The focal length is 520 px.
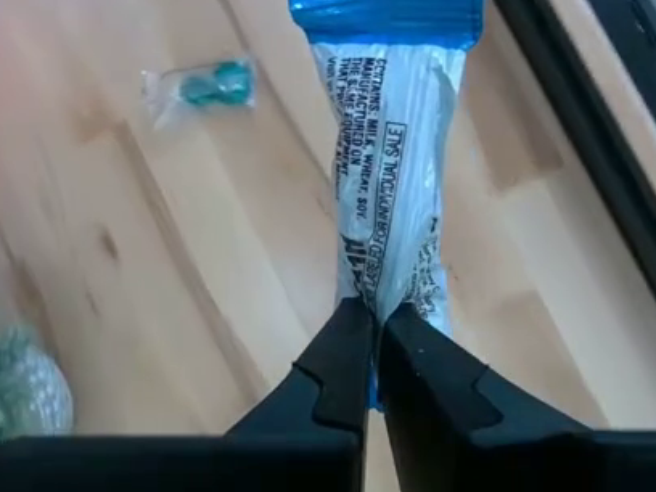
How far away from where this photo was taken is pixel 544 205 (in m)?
0.29

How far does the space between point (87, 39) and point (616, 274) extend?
13.86 inches

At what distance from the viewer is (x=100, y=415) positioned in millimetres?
343

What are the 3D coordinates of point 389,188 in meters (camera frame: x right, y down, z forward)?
(0.012, -0.011, 0.101)

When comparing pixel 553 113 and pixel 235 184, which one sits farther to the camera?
pixel 235 184

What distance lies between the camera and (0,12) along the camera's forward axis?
0.35 m

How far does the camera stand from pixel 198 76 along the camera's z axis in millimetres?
323

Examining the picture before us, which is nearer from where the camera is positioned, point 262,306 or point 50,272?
point 262,306

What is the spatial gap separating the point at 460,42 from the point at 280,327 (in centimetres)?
24.4

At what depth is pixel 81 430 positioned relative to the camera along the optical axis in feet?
1.14

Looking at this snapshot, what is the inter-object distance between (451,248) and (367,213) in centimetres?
20.6

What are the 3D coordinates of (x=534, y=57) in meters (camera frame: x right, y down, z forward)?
(0.113, -0.103, 0.281)

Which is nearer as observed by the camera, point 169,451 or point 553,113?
point 169,451

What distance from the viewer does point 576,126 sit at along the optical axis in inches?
10.86

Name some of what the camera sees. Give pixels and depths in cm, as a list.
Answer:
- blue-and-white candy bar (389, 148): 10.1 cm

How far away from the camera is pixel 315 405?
65 millimetres

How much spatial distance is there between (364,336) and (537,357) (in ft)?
0.78

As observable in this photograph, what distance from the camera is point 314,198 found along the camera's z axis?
313mm
